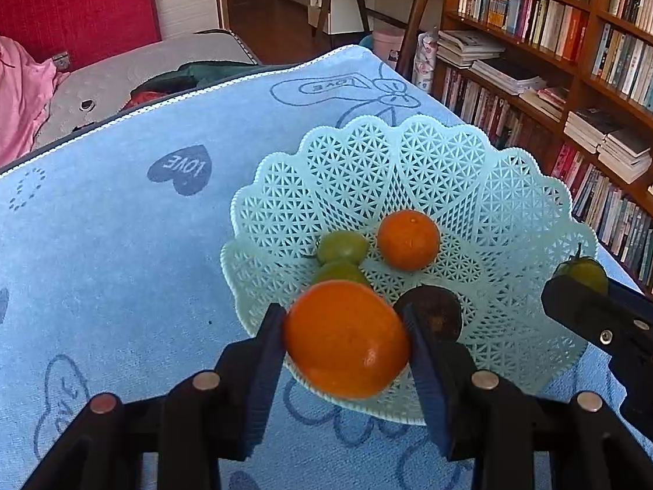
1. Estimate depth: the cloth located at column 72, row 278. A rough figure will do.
0.22 meters
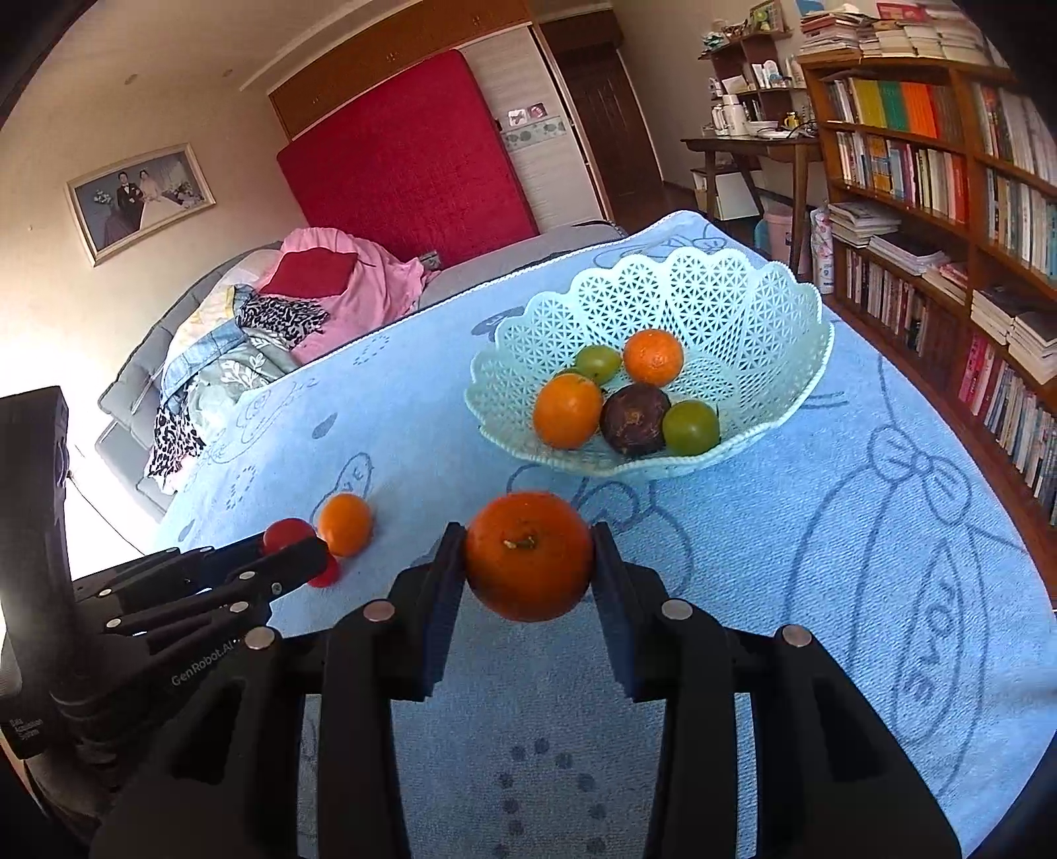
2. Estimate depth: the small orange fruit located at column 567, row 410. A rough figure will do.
0.21 meters
